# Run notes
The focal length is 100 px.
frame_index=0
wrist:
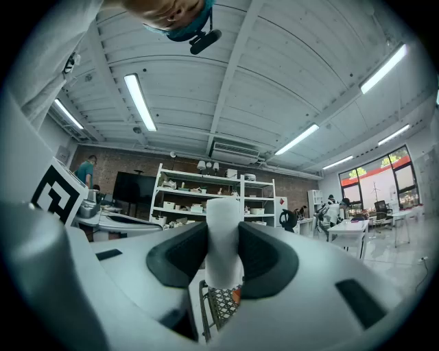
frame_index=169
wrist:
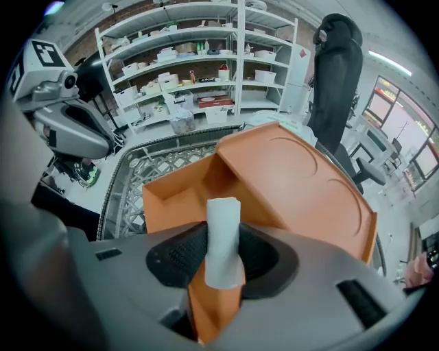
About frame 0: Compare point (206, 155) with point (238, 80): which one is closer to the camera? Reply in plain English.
point (238, 80)

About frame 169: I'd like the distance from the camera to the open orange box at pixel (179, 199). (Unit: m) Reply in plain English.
Close to 0.17 m.

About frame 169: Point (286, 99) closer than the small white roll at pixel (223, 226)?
no

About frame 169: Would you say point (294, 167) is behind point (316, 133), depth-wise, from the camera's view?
no

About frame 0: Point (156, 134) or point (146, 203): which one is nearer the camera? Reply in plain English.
Point (146, 203) is in front.

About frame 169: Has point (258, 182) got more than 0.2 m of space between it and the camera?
no

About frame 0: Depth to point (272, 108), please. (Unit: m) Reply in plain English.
1.65 m or so.

